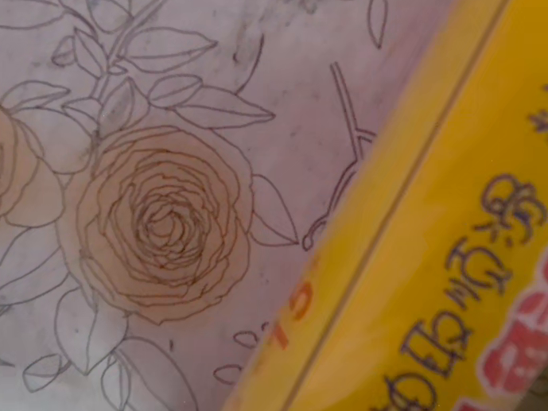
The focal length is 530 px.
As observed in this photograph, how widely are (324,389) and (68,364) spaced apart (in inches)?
2.49

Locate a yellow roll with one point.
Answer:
[483, 172]

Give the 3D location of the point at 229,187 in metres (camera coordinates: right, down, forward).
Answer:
(-0.009, -0.004, 0.108)

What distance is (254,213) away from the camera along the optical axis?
0.109m

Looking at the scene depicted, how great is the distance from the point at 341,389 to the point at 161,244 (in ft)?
0.161

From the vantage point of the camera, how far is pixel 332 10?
3.98 inches

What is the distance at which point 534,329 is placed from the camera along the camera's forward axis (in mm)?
76

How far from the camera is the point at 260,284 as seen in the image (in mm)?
113

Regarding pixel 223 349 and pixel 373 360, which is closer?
pixel 373 360

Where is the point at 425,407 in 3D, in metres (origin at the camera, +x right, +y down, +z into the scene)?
(0.022, 0.027, 0.078)

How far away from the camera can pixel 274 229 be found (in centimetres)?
11.0

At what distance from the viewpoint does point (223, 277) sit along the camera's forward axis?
11.2cm

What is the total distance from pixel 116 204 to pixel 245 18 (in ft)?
0.142

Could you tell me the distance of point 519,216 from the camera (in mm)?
73

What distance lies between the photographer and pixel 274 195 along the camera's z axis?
10.9cm

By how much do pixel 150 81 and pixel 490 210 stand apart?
6.6 cm

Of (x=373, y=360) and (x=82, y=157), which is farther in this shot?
(x=82, y=157)
